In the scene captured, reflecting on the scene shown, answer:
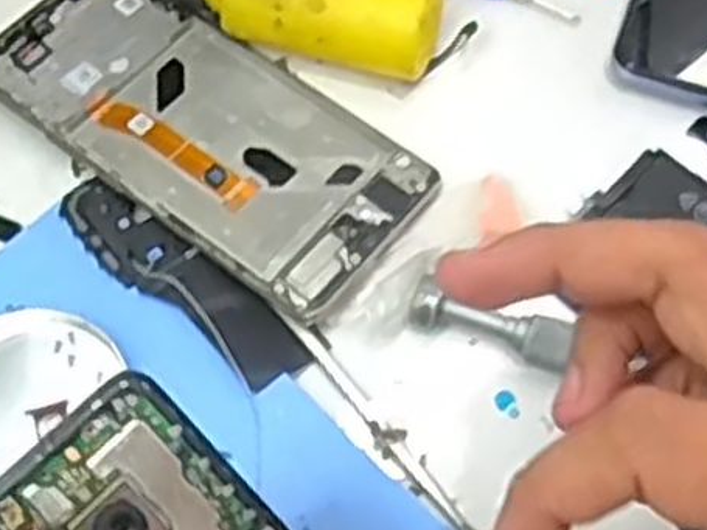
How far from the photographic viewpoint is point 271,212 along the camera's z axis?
390 mm

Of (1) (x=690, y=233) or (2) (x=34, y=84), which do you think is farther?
(2) (x=34, y=84)

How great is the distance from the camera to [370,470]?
13.84 inches

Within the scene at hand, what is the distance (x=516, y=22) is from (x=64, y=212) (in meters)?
0.178

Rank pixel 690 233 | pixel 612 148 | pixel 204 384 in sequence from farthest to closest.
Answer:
pixel 612 148 > pixel 204 384 > pixel 690 233

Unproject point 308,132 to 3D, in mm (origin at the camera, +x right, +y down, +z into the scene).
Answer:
(-16, -47, 407)

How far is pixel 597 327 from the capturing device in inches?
10.15

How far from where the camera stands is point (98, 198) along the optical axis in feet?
1.288

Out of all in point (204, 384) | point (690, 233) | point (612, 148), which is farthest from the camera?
point (612, 148)

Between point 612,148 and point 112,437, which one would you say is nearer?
point 112,437

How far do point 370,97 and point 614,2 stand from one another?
0.096 meters

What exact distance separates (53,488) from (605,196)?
224 millimetres

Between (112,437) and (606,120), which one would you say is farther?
(606,120)

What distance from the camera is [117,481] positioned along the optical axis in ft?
0.789

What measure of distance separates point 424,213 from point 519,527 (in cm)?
17.5

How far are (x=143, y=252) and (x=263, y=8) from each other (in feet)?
0.313

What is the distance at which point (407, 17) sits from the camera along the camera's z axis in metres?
0.387

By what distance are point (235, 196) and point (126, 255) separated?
0.139 ft

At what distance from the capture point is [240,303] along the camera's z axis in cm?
37.7

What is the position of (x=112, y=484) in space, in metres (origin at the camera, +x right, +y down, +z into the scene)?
(-0.051, 0.047, 0.240)

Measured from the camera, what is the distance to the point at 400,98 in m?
0.415

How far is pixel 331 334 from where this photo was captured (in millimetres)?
374

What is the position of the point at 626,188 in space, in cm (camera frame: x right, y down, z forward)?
(9.3, -2.6, 38.9)
